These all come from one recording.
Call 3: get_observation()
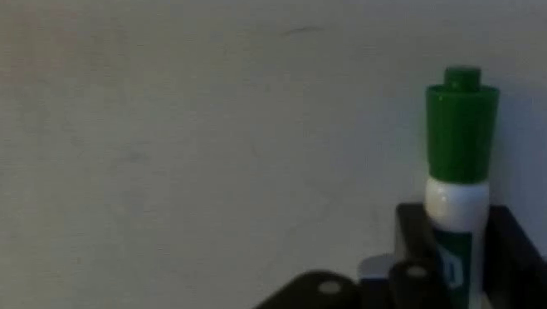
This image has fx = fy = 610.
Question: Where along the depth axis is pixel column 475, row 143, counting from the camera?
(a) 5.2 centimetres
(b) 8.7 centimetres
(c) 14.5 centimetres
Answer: (c)

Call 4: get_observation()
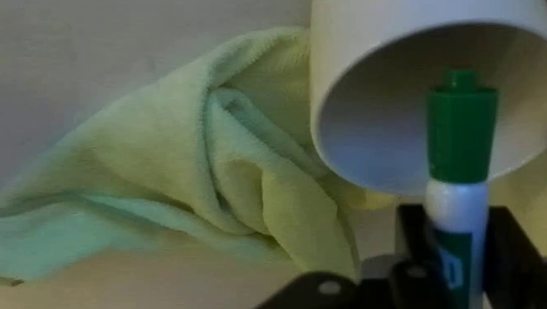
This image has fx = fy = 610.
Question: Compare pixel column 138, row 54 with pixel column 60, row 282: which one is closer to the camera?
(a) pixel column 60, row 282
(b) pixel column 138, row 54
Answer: (b)

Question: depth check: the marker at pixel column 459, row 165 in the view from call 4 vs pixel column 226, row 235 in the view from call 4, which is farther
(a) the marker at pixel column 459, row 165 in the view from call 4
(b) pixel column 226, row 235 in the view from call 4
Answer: (b)

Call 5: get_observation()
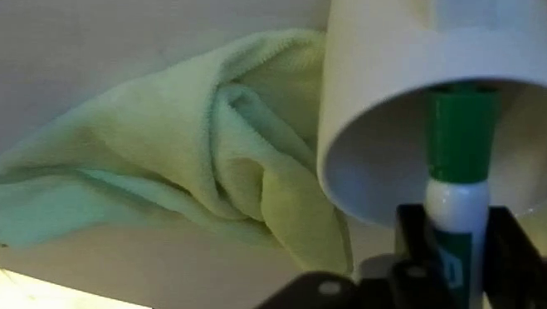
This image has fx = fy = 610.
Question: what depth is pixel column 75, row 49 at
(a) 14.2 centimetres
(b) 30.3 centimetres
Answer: (b)

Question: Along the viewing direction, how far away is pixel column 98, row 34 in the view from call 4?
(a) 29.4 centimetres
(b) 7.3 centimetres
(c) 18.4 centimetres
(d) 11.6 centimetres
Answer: (a)

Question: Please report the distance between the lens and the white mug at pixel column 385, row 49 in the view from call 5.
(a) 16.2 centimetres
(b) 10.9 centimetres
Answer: (a)

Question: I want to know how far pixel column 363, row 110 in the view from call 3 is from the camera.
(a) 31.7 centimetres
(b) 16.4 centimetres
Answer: (b)

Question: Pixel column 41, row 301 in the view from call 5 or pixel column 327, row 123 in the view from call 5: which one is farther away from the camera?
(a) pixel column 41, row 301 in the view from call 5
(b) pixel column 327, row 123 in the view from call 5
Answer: (a)

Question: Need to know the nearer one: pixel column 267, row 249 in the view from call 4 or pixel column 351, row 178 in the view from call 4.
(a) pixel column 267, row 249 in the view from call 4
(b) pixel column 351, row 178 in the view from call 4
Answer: (b)

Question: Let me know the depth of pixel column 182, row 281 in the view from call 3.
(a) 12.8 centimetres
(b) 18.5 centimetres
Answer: (b)

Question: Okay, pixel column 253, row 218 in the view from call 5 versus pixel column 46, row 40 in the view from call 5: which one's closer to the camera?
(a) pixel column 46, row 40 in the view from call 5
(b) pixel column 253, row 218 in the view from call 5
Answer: (a)

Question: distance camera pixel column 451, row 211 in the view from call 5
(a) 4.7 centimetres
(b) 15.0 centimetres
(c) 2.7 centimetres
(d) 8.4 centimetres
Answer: (b)

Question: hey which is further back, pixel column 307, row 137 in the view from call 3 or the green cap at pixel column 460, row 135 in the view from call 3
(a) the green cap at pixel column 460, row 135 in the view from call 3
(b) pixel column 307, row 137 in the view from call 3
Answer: (b)

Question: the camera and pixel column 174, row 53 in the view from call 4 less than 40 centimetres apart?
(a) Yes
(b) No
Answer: (a)

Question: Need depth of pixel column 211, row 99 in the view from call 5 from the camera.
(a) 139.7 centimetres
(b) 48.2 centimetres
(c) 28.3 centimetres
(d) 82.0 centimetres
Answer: (c)

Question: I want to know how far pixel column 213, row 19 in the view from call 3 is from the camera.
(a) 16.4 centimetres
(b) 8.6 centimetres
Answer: (a)

